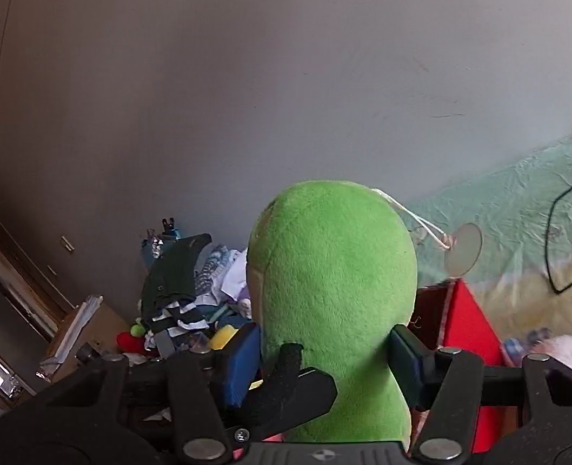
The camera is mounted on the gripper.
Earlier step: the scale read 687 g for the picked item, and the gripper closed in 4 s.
<question>If you measured from the camera, would the surface at <213, 149> or the open red cardboard box at <465, 320> be closer?</question>
<answer>the open red cardboard box at <465, 320></answer>
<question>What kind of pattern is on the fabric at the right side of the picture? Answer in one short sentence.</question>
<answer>It has a floral pattern with purplish flowers.</answer>
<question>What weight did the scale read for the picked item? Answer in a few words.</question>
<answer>687 g</answer>
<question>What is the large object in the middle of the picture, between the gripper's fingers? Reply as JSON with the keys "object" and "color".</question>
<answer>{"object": "soft, rounded plush item", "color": "green"}</answer>
<question>From the camera's point of view, is the surface at <42, 257> more than 100 centimetres away? Return a boolean.</question>
<answer>true</answer>
<question>Tell me the distance between the camera and the point at <535, 211>. Report lengths in cm.</question>
<answer>46.8 centimetres</answer>
<question>Estimate how far the surface at <484, 115> lies from the open red cardboard box at <465, 320> in the physical scene. Report lengths in cm.</question>
<answer>43.6 centimetres</answer>
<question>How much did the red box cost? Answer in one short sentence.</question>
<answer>I can't tell the price of the red box from the photo.</answer>
